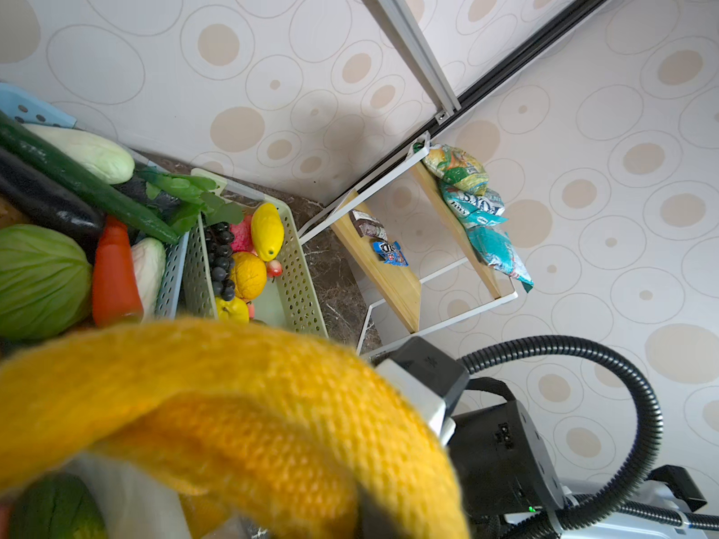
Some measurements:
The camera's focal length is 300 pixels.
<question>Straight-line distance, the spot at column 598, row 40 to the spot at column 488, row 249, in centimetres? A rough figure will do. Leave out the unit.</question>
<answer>52</answer>
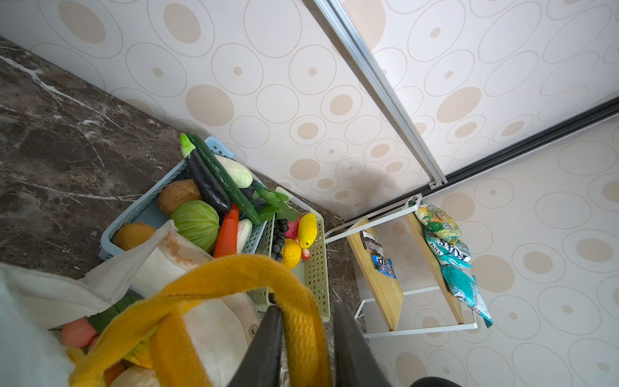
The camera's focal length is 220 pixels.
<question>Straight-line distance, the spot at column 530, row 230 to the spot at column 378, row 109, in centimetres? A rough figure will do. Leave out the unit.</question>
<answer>58</answer>
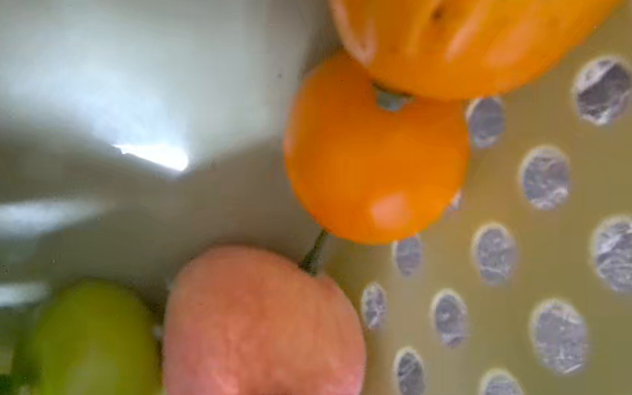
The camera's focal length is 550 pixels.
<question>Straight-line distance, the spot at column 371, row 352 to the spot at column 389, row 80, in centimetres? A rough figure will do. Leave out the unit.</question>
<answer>7</answer>
